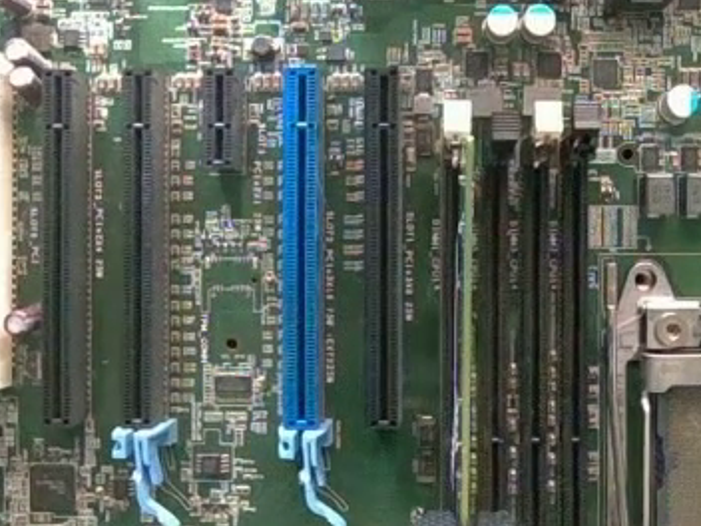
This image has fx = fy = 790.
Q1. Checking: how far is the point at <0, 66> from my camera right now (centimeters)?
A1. From the lens, the point at <0, 66> is about 20.7 cm away.

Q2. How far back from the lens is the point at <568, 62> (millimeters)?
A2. The point at <568, 62> sits 201 mm from the camera.

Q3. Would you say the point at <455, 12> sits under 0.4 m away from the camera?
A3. yes

